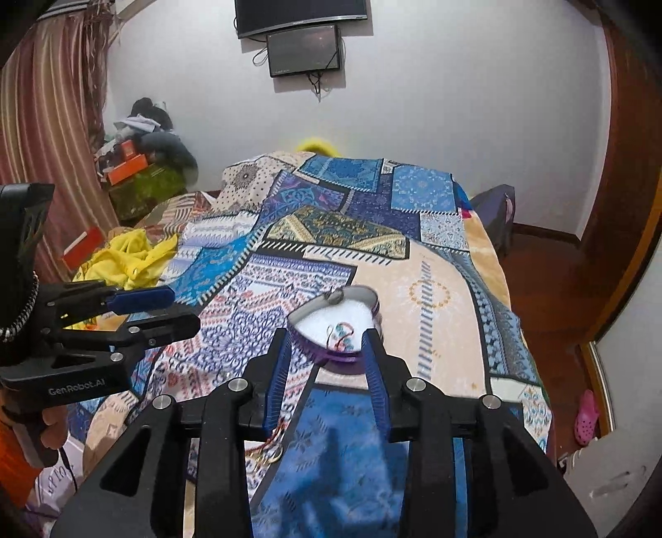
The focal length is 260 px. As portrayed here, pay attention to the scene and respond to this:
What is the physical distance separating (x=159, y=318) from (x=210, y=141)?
5.782ft

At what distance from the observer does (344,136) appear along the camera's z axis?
4.382 ft

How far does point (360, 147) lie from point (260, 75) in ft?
2.493

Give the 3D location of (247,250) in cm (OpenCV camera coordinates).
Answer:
(-12.6, -3.8, 41.5)

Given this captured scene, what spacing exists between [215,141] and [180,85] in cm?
53.8

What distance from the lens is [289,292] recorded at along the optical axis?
347mm

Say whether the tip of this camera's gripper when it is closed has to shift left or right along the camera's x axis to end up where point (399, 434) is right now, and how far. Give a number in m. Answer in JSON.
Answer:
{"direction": "right", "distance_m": 0.022}

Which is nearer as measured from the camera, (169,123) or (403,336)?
(403,336)

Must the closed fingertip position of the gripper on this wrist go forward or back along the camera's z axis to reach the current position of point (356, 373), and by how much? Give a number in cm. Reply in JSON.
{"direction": "forward", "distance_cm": 9.5}

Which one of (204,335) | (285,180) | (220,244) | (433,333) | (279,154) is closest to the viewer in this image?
(433,333)

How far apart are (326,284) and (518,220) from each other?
5.784 feet

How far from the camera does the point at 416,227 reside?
0.619 metres

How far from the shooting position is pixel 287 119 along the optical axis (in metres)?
1.319

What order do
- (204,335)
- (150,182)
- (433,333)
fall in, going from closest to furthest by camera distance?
(433,333)
(204,335)
(150,182)

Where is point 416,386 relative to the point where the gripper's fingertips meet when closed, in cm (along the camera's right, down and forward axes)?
(3.0, 0.1, -5.4)

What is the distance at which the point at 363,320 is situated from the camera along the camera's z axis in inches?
10.41

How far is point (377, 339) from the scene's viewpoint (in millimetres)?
109

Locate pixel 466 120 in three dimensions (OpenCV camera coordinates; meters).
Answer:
(0.821, -0.871, 1.089)

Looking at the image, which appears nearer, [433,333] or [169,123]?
[433,333]

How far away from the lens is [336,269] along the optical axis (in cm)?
37.3

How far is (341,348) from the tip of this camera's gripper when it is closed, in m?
0.107

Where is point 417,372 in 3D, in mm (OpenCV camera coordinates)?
(88, 91, 214)

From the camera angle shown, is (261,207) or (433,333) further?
(261,207)

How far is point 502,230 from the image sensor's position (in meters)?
1.135

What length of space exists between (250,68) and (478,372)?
5.588 feet

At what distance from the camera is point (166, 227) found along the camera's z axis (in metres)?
0.973

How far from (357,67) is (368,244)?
1.251 m
